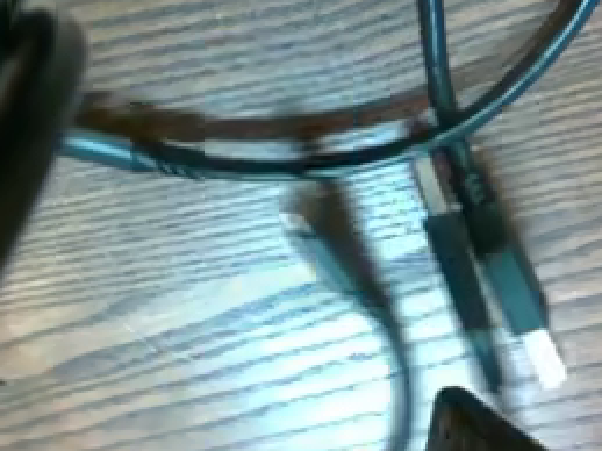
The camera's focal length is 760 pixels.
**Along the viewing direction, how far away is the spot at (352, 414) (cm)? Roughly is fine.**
I'd estimate 22 centimetres.

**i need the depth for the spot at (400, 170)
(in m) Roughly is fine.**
0.18 metres.

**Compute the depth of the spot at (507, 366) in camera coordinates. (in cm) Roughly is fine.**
It's roughly 21 centimetres from the lens.

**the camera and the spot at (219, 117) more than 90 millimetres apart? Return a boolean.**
true

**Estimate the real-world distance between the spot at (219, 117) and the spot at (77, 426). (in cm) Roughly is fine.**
About 11 centimetres apart.

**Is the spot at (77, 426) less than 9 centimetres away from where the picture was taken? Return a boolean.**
false

